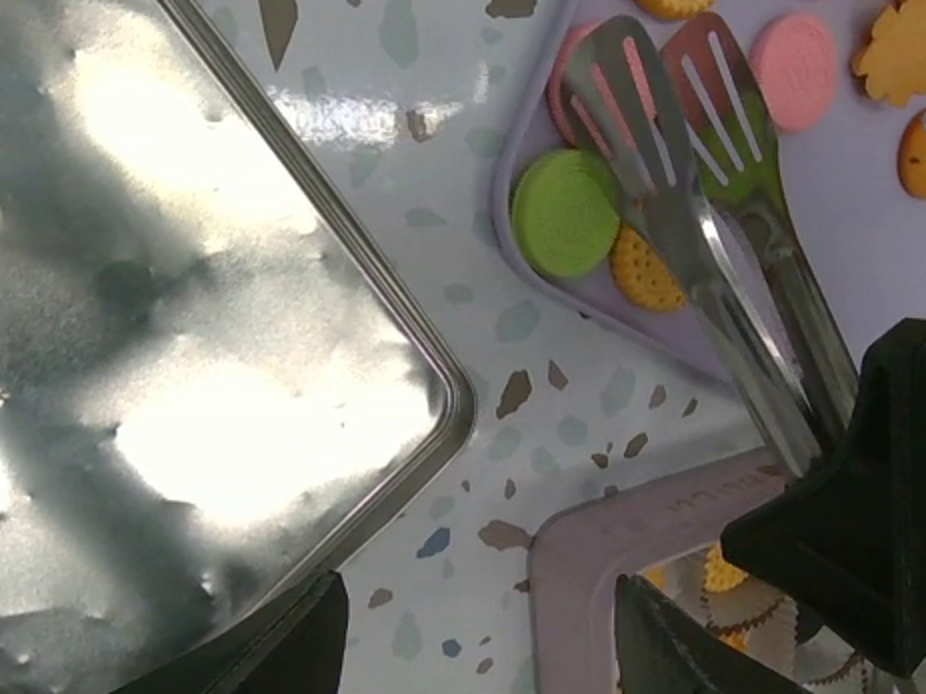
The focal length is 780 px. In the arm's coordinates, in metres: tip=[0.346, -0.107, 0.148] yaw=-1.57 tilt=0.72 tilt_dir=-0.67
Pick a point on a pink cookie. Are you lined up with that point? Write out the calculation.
Pink cookie: at (795, 57)
Spot straight below the gripper: (299, 424)
Error right in the image ≈ 0.203 m
Error up in the image ≈ 0.131 m
Image right, in the arm's axes = (cos(yaw), sin(yaw)) = (cos(-1.57), sin(-1.57)) = (0.001, -1.000)
Image up, in the arm's axes = (-sin(yaw), cos(yaw)) = (1.000, 0.001)
Move = error right * image right + error up * image up = 0.203 * (0.001, -1.000) + 0.131 * (1.000, 0.001) = (0.131, -0.203) m
New position = tip + move = (0.346, -0.107) + (0.131, -0.203) = (0.477, -0.310) m
Distance to move = sqrt(0.131^2 + (-0.203)^2) = 0.242 m
Lined up (within 0.02 m)? 0.242 >= 0.02, so no
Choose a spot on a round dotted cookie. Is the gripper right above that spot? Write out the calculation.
Round dotted cookie: at (639, 273)
Spot straight below the gripper: (299, 424)
Error right in the image ≈ 0.129 m
Error up in the image ≈ 0.048 m
Image right, in the arm's axes = (cos(yaw), sin(yaw)) = (cos(-1.57), sin(-1.57)) = (0.001, -1.000)
Image up, in the arm's axes = (-sin(yaw), cos(yaw)) = (1.000, 0.001)
Move = error right * image right + error up * image up = 0.129 * (0.001, -1.000) + 0.048 * (1.000, 0.001) = (0.048, -0.129) m
New position = tip + move = (0.346, -0.107) + (0.048, -0.129) = (0.394, -0.236) m
Distance to move = sqrt(0.048^2 + (-0.129)^2) = 0.138 m
Lined up (within 0.02 m)? 0.138 >= 0.02, so no
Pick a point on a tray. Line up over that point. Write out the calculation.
Tray: at (893, 257)
Spot straight below the gripper: (299, 424)
Error right in the image ≈ 0.295 m
Error up in the image ≈ 0.052 m
Image right, in the arm's axes = (cos(yaw), sin(yaw)) = (cos(-1.57), sin(-1.57)) = (0.001, -1.000)
Image up, in the arm's axes = (-sin(yaw), cos(yaw)) = (1.000, 0.001)
Move = error right * image right + error up * image up = 0.295 * (0.001, -1.000) + 0.052 * (1.000, 0.001) = (0.052, -0.295) m
New position = tip + move = (0.346, -0.107) + (0.052, -0.295) = (0.398, -0.402) m
Distance to move = sqrt(0.052^2 + (-0.295)^2) = 0.300 m
Lined up already (within 0.02 m)? 0.300 >= 0.02, so no
